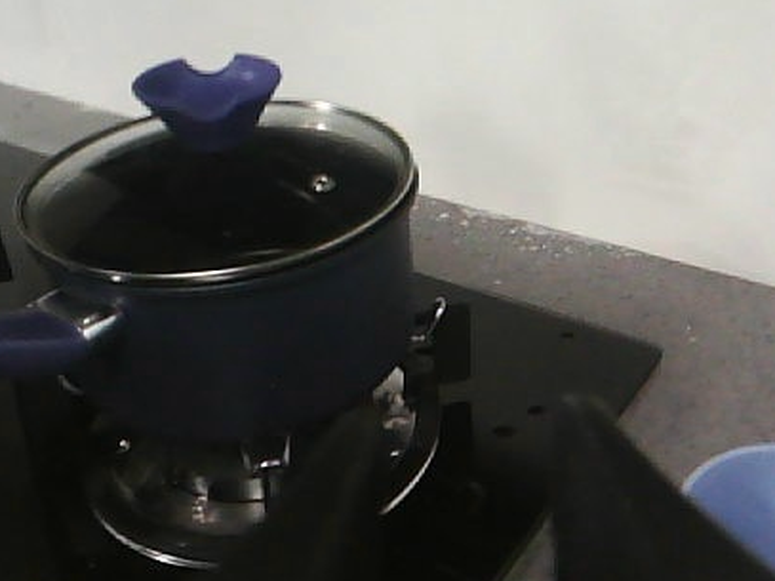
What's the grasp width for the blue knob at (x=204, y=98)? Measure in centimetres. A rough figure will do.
The blue knob at (x=204, y=98): about 5 cm.
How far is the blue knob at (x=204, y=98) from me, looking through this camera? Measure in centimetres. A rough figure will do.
The camera is 39 cm from the blue knob at (x=204, y=98).
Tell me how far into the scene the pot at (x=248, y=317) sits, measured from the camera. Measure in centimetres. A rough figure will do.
Approximately 35 cm.
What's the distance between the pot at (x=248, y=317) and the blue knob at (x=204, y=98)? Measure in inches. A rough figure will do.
Around 4 in.
